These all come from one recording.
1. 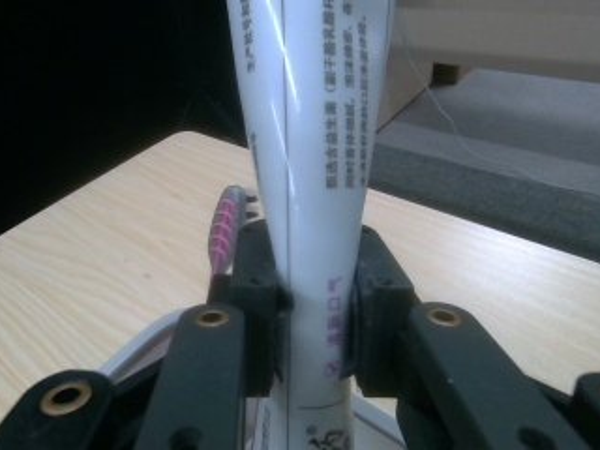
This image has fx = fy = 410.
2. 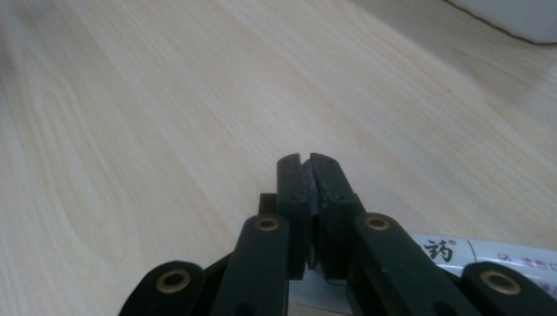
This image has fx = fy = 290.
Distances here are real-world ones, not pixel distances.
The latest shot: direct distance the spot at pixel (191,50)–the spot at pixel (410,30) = 13 centimeters.
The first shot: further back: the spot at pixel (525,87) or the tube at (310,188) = The spot at pixel (525,87).
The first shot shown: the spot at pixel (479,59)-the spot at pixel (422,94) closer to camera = The spot at pixel (479,59).
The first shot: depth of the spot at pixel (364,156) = 8 centimeters.
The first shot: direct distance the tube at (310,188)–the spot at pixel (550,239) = 141 centimeters.
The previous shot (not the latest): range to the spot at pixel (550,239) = 128 centimeters.
